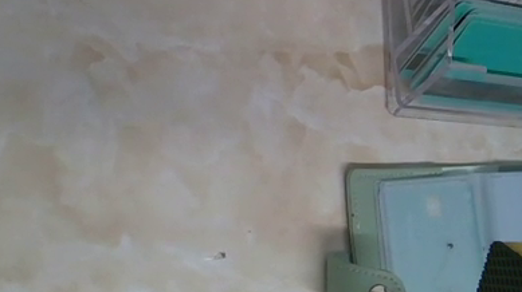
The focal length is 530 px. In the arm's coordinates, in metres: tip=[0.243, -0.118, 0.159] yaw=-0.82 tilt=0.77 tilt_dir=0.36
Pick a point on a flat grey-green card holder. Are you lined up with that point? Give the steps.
Flat grey-green card holder: pixel (471, 249)
Where the gripper would land if lowered straight down: (106, 228)
Gap right in the image: about 0.189 m
Gap up in the image: about -0.013 m
Image right, in the arm's axes = (cos(yaw), sin(yaw)) = (cos(-0.82), sin(-0.82)) = (0.682, -0.731)
Image up, in the arm's axes = (-sin(yaw), cos(yaw)) = (0.731, 0.682)
Move = gap right * image right + gap up * image up = 0.189 * (0.682, -0.731) + (-0.013) * (0.731, 0.682) = (0.119, -0.147) m
Goal = tip + move = (0.243, -0.118) + (0.119, -0.147) = (0.362, -0.265) m
Distance to move = sqrt(0.119^2 + (-0.147)^2) = 0.189 m
Lined up (within 0.02 m)? 0.189 >= 0.02, so no
